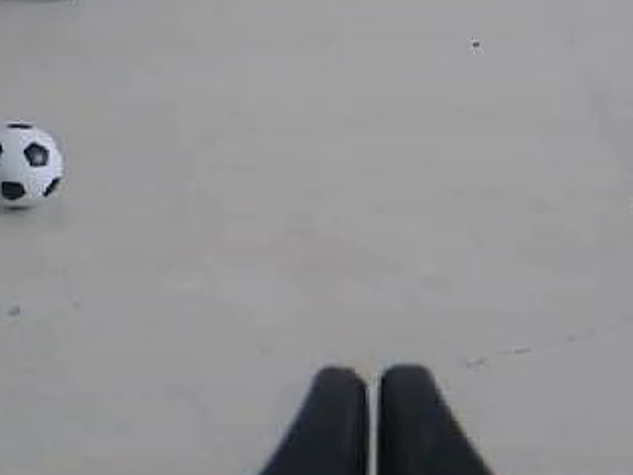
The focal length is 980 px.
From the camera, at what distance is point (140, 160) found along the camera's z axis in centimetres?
46.4

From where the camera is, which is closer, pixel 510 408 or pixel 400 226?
pixel 510 408

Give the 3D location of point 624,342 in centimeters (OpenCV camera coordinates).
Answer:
(11.0, 3.8, 35.0)

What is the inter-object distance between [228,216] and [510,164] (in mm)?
127

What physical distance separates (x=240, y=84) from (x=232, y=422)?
0.717 ft

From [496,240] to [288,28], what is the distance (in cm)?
21.3

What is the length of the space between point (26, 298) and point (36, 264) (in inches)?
0.78

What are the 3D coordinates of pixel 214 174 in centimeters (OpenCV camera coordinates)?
(-4.6, -2.9, 45.0)

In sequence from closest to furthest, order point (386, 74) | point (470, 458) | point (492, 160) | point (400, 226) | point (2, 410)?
1. point (470, 458)
2. point (2, 410)
3. point (400, 226)
4. point (492, 160)
5. point (386, 74)

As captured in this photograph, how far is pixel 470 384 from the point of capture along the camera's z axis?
0.344 metres

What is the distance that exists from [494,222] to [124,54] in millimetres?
243

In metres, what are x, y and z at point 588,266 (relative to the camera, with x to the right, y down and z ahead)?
(0.107, 0.011, 0.382)

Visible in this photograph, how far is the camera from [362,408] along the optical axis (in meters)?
0.106

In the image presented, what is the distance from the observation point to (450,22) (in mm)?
542

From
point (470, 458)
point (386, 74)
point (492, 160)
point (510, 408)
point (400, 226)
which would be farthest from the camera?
point (386, 74)

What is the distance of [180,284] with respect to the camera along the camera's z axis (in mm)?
396

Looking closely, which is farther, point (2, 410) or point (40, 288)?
point (40, 288)

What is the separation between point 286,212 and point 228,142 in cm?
6.3

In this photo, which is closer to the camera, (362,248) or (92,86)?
(362,248)

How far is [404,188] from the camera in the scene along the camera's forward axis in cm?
43.0

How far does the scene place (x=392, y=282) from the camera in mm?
386

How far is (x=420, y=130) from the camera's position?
0.463 meters

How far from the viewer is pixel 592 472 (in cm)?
31.3
